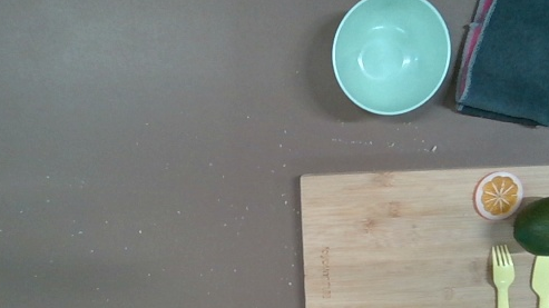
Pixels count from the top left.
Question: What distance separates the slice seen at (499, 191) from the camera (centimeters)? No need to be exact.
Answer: Approximately 50 centimeters

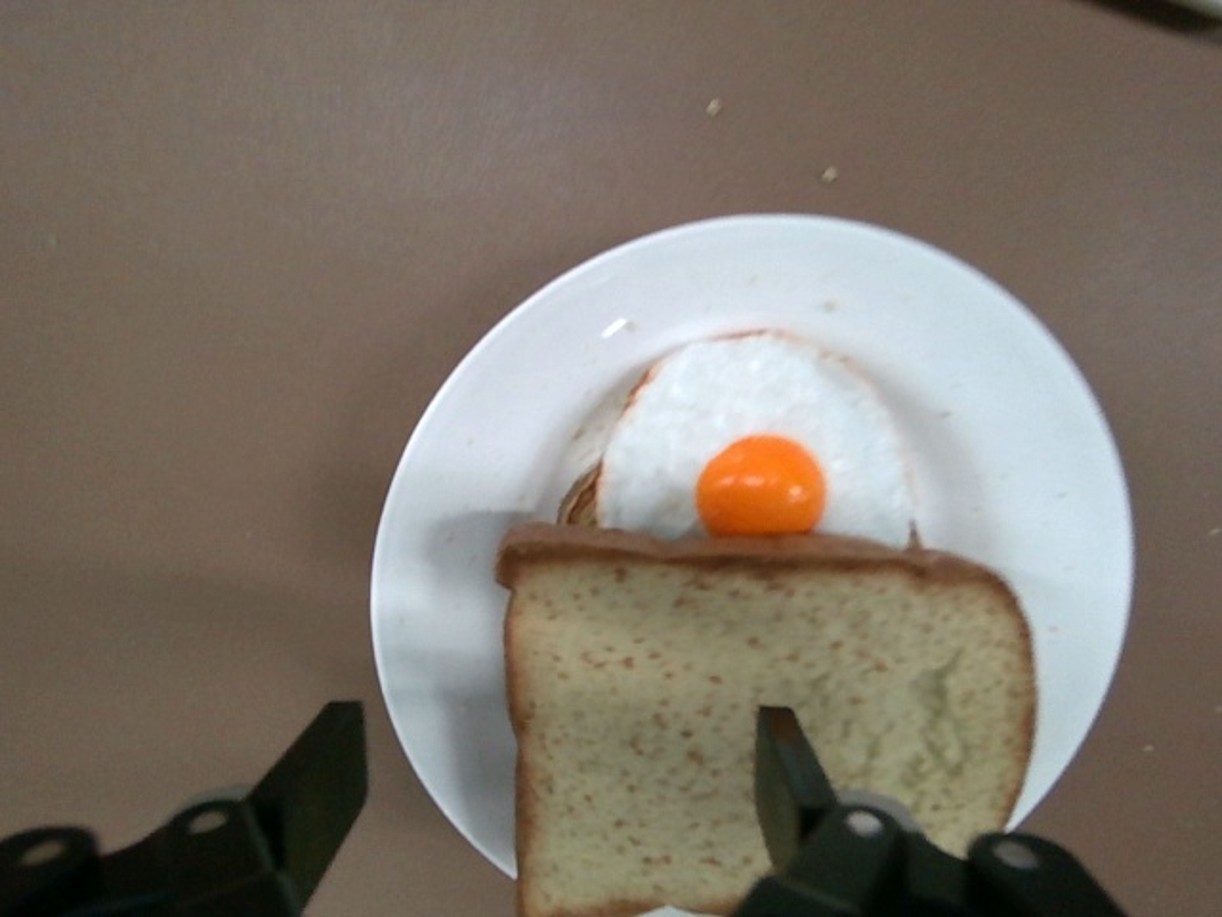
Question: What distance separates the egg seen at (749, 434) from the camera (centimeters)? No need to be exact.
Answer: Approximately 21 centimeters

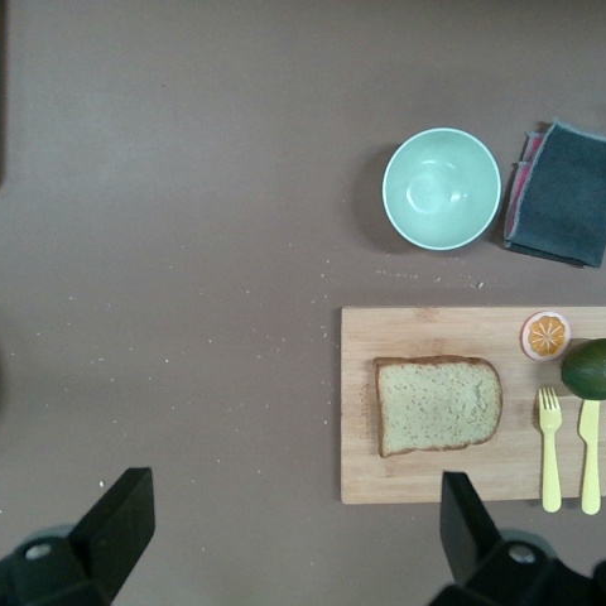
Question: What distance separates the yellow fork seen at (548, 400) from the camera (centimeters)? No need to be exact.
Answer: Approximately 56 centimeters

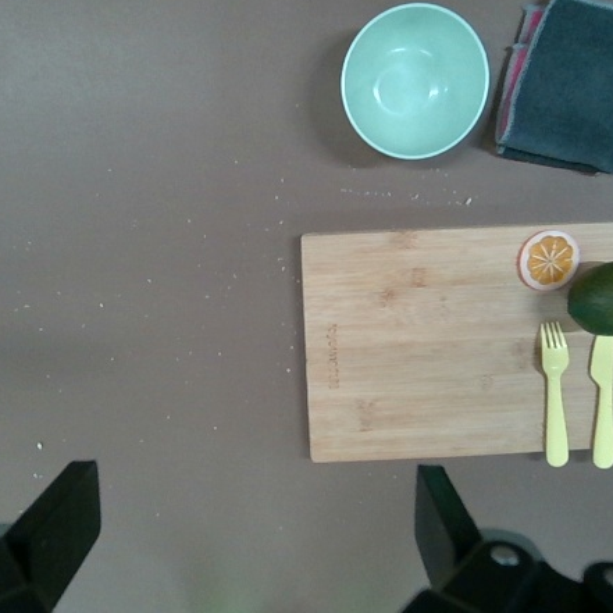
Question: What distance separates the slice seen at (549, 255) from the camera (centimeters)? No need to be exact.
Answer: Approximately 50 centimeters

